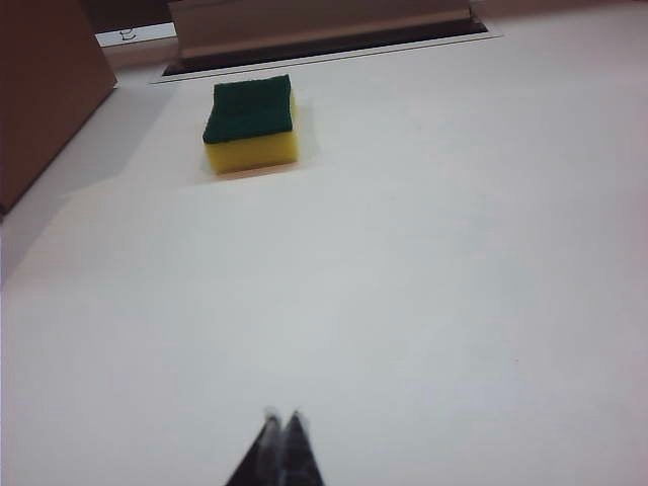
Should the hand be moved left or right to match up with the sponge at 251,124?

Left

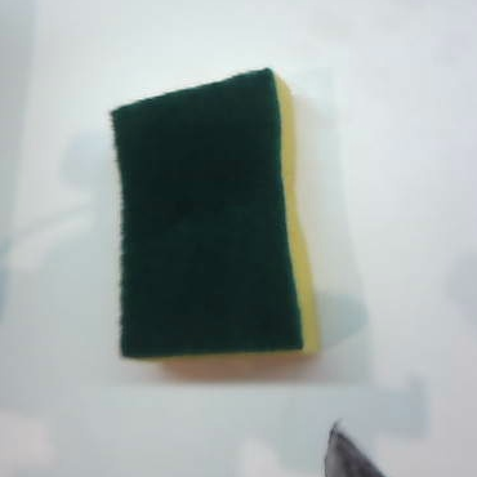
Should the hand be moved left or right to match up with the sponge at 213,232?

Right

